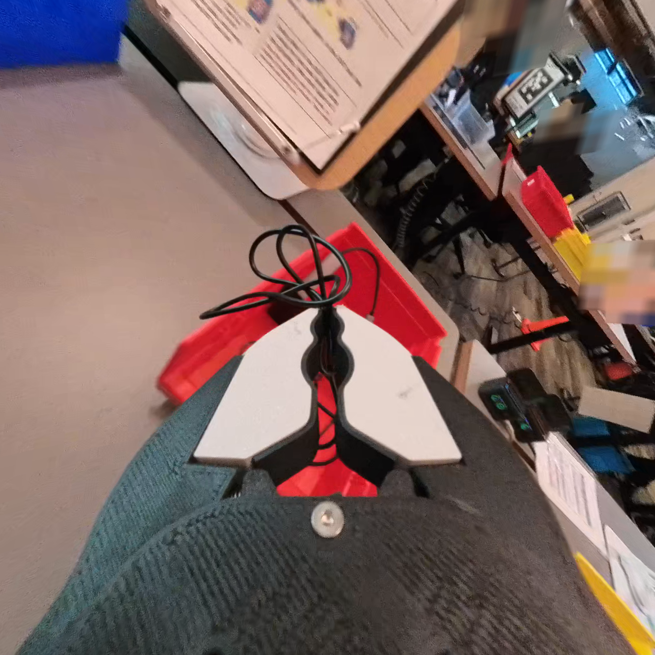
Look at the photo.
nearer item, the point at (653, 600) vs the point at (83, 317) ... The point at (83, 317).
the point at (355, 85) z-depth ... 0.325 meters.
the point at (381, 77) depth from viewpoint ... 0.320 meters.
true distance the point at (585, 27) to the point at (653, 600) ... 7.397 meters.
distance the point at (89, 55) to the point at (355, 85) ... 0.334 meters.
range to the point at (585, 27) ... 4.389 meters.
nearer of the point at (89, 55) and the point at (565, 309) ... The point at (89, 55).
